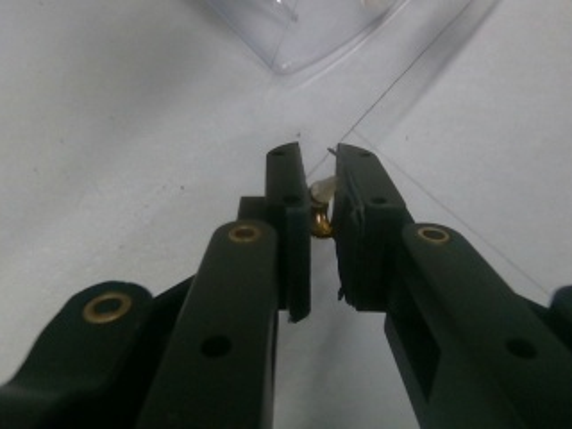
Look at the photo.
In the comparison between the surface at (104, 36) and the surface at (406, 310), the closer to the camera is the surface at (406, 310).
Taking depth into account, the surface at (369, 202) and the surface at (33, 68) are 12.8 cm apart.
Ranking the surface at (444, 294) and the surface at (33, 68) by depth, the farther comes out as the surface at (33, 68).
